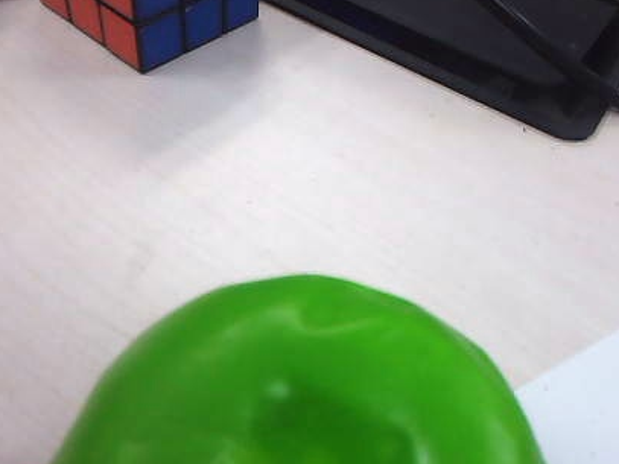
1. Tell me how far it is between the surface at x=526, y=256 and the surface at x=152, y=282. [inches] Leave out the unit.
4
2. Tell me how far it is between the surface at x=329, y=172 and the surface at x=472, y=239. [inches] Leave out the unit.
2
3. Tell me how far it is between the surface at x=163, y=297 and the surface at x=239, y=262. [inches] Leave out the unit.
1
4. Find the distance between the surface at x=152, y=282 and the camera. [inches] Leave out the unit.
7
5. From the camera, how far is the surface at x=239, y=262, in inches? Leave out the unit.
8
6. Quick one: depth of the surface at x=472, y=239, in inches? Leave out the unit.
8
7. From where this photo was taken, how far away is the surface at x=166, y=248, in inches? Leave out the unit.
8
8. The surface at x=163, y=297 closer than 4 inches to the lens?
no
